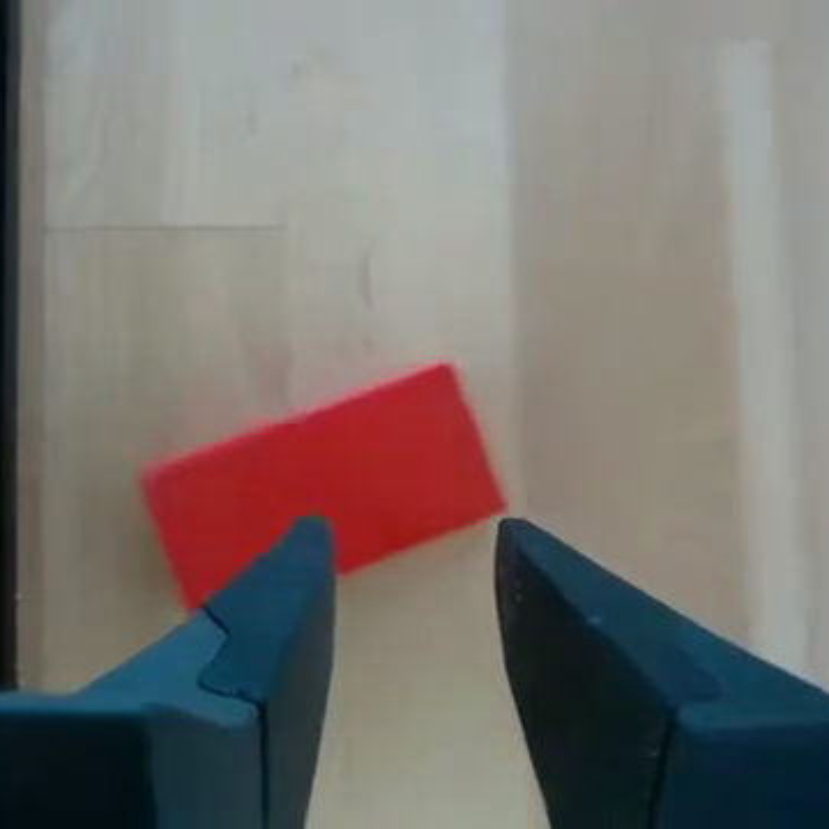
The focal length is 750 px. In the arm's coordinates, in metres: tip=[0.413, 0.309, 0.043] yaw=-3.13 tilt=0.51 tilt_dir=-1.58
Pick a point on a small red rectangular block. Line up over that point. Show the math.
Small red rectangular block: at (376, 464)
Going straight down, the gripper lands at: (405, 552)
Gap right in the picture ≈ -0.006 m
Gap up in the picture ≈ 0.016 m
Picture right, in the arm's axes = (cos(yaw), sin(yaw)) = (cos(-3.13), sin(-3.13)) = (-1.000, -0.012)
Picture up, in the arm's axes = (-sin(yaw), cos(yaw)) = (0.012, -1.000)
Move = gap right × picture right + gap up × picture up = -0.006 × (-1.000, -0.012) + 0.016 × (0.012, -1.000) = (0.006, -0.016) m
New position = tip + move = (0.413, 0.309) + (0.006, -0.016) = (0.419, 0.293) m
Length of the move = √(0.006² + (-0.016)²) = 0.017 m
Lined up before the move (within 0.02 m)? 0.017 < 0.02, so yes
